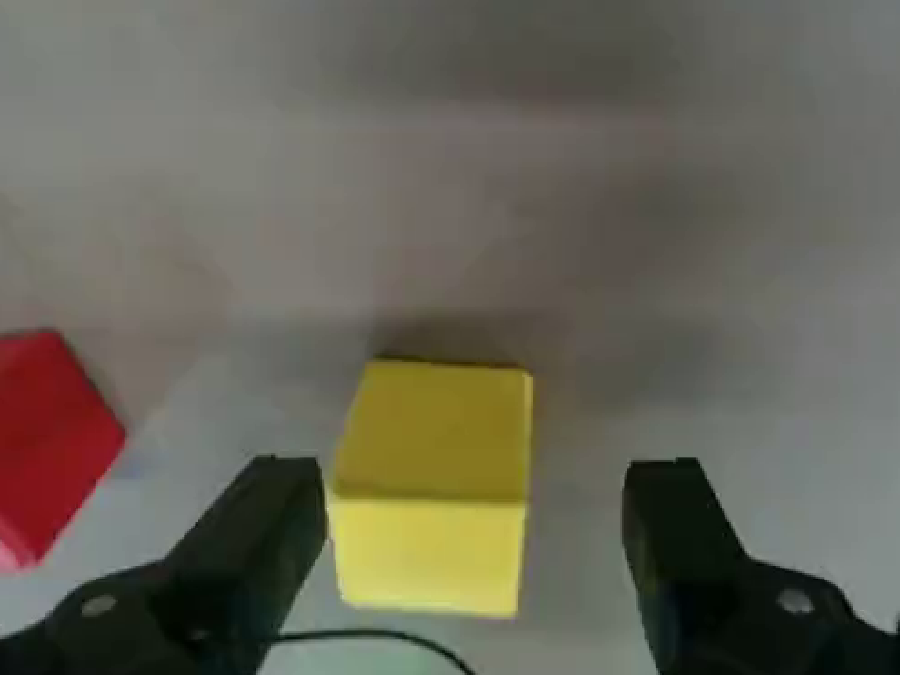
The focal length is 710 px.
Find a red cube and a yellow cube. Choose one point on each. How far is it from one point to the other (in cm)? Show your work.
Red cube: pixel (15, 446), depth ≈ 19.0 cm
Yellow cube: pixel (430, 483), depth ≈ 16.9 cm
Gap across the image ≈ 11.6 cm
Depth gap = 19.0 - 16.9 = 2.1 cm
Straight-line distance = sqrt(gap across the image^2 + depth gap^2) = sqrt(11.6^2 + 2.1^2) = 11.8 cm
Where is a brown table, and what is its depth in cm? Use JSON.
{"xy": [810, 80], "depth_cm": 16.2}
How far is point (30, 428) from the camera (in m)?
0.196
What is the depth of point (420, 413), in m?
0.189
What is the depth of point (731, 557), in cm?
10.4
